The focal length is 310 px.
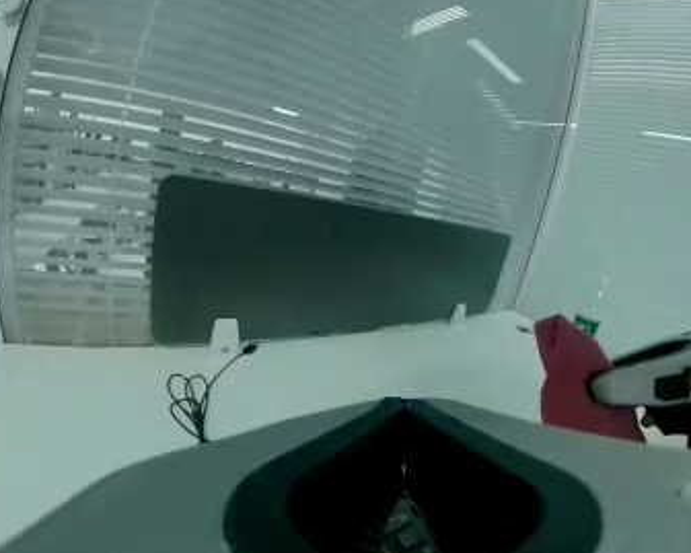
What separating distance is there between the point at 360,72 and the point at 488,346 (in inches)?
24.61

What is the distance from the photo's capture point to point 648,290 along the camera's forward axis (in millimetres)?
601

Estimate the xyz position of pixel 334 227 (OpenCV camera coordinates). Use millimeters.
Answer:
(-19, -78, 489)

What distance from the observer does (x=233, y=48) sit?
0.360m

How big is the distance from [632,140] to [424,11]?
2.337 feet

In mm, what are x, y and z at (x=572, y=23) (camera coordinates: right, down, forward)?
(706, -826, 641)

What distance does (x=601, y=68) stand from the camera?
25.53 inches

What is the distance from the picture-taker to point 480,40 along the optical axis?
1.717ft

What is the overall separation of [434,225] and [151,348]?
53.8 centimetres

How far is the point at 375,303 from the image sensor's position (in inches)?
23.42

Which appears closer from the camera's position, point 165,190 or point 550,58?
point 165,190

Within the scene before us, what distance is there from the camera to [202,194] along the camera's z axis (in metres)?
0.379

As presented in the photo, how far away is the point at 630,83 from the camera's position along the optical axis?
1.909 ft

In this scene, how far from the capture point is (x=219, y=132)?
1.311ft

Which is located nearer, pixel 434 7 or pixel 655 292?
pixel 434 7

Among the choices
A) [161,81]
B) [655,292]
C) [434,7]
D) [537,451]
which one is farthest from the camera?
[655,292]

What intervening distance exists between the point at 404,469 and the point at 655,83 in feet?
3.746

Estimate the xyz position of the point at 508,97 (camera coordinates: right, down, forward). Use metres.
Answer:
(0.395, -0.447, 0.623)

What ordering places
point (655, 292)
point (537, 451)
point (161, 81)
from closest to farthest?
point (537, 451)
point (161, 81)
point (655, 292)

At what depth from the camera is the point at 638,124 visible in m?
0.584

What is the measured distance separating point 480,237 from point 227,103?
1.941 ft

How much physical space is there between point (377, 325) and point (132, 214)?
1.505 ft

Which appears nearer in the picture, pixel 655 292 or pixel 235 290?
pixel 235 290
